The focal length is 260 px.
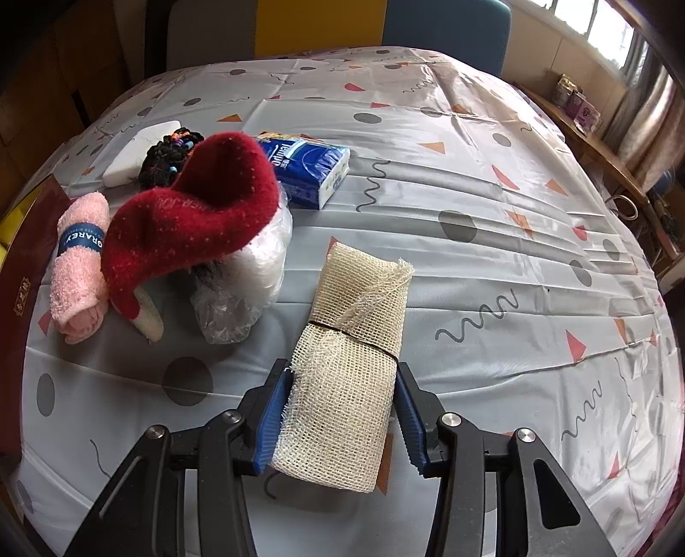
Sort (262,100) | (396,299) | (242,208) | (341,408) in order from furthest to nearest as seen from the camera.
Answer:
(262,100)
(396,299)
(341,408)
(242,208)

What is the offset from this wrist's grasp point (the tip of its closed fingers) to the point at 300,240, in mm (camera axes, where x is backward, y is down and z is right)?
(-27, -72, -25)

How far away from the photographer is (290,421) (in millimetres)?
92

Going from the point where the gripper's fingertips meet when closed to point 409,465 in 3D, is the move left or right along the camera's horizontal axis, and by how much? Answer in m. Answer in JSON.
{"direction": "right", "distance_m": 0.031}

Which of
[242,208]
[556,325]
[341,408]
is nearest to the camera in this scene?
[242,208]

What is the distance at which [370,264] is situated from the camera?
123 millimetres

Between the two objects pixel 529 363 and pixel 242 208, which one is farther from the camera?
pixel 529 363

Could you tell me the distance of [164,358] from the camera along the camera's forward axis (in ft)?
0.379

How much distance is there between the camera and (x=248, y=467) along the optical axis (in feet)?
0.203

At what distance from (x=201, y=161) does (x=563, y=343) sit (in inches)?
9.20

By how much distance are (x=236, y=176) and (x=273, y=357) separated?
84 millimetres

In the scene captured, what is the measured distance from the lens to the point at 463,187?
0.636ft

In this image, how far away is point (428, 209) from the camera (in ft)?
0.578

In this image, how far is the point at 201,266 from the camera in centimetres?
10.6

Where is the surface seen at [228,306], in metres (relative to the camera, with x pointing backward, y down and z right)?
(-0.114, 0.003, -0.051)

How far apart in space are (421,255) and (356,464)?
0.123m

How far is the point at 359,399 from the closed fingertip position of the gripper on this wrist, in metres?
0.032

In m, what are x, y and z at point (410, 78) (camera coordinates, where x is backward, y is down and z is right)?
(-0.298, -0.352, 0.112)

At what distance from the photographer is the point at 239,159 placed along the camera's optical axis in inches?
2.90

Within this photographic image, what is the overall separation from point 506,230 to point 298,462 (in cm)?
21.0

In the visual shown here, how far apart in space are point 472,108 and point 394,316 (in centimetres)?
35.5

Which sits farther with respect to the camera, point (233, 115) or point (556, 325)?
point (233, 115)

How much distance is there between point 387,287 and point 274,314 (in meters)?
0.059

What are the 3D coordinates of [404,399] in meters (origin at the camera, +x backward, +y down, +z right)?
(-0.094, 0.039, 0.024)

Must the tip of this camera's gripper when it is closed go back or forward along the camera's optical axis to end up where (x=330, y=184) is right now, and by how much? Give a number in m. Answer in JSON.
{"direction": "forward", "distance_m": 0.033}

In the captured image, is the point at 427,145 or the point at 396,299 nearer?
the point at 396,299

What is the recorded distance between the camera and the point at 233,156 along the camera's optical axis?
0.074 m
